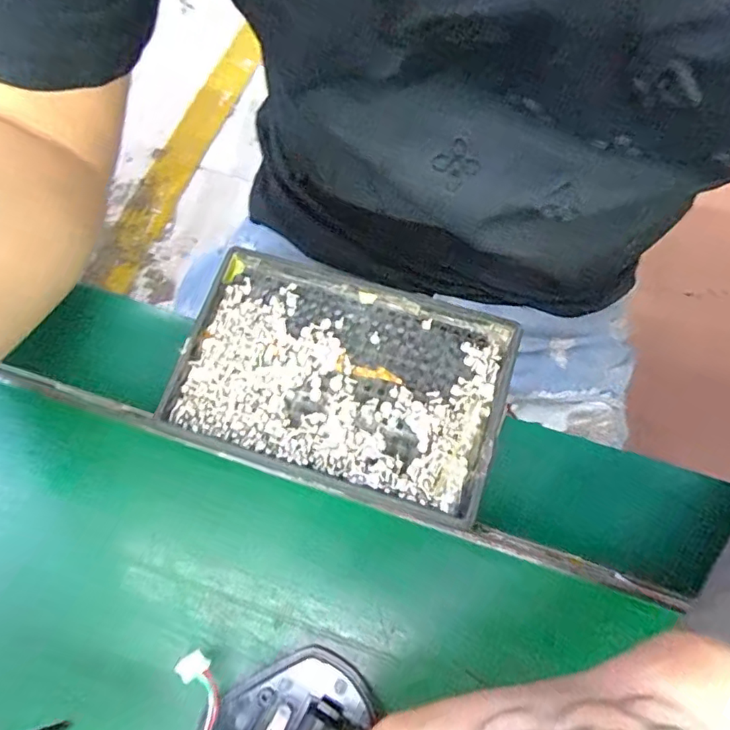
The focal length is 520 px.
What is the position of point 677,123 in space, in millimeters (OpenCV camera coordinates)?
(124, -96, 205)

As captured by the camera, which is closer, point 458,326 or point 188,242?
point 458,326

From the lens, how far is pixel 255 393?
22.4cm

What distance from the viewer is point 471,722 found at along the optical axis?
0.129 meters

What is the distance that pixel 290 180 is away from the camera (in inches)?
15.40

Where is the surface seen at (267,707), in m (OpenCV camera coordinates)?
(-0.036, 0.128, 0.192)

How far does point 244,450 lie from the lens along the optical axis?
0.216m

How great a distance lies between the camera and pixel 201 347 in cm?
23.1

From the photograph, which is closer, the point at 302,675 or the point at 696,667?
the point at 696,667

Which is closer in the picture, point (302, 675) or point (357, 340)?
point (302, 675)

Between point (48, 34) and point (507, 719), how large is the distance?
287 mm

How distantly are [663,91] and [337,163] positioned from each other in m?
0.193

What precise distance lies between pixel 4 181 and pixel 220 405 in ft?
0.409

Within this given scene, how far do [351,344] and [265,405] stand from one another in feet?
0.154

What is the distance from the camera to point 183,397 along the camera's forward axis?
22.3 cm

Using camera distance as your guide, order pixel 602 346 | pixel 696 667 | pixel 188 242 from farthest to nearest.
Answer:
pixel 188 242 > pixel 602 346 > pixel 696 667

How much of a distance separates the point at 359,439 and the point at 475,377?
0.057 metres

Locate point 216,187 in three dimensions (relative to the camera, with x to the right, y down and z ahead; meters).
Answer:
(-0.367, -0.438, 1.275)

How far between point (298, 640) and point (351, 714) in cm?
3.2

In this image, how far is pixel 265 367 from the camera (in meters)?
0.228

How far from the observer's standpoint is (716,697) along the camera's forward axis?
12.1cm

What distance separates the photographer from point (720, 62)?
170 millimetres

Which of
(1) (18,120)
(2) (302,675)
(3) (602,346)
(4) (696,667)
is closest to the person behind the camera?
(4) (696,667)
